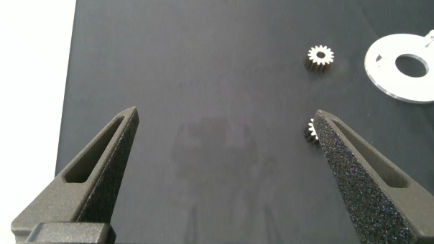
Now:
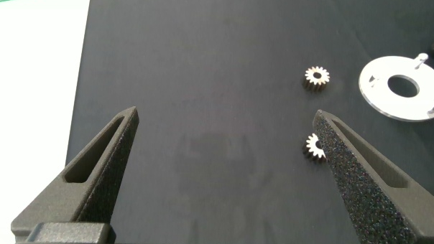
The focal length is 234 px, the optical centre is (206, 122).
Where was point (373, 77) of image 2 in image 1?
[380, 57]
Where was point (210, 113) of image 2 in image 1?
[208, 96]
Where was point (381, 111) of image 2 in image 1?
[388, 92]
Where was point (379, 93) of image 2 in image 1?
[386, 73]
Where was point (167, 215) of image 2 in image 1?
[164, 202]
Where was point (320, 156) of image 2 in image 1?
hidden
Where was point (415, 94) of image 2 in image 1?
[424, 74]
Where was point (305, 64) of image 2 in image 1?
[307, 43]
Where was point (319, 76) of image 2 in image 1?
[323, 56]
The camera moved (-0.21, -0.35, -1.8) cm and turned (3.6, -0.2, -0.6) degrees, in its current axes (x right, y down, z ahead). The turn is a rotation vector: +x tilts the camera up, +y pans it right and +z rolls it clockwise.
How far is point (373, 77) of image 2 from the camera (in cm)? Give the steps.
In image 1: (380, 57)
Lens distortion: small
With the camera's turn undone = (380, 57) rotated by (-3.6, 0.2, 0.6) degrees = (379, 74)
Disparity in x = 379 - 373 = 6 px, too small to triangulate
Estimated depth ≈ 42.3 cm
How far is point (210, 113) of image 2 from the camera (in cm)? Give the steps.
In image 1: (208, 96)
Lens distortion: small
With the camera's turn undone = (208, 96) rotated by (-3.6, 0.2, 0.6) degrees = (209, 111)
Disparity in y = 111 - 113 = -2 px, too small to triangulate
Estimated depth ≈ 42.9 cm
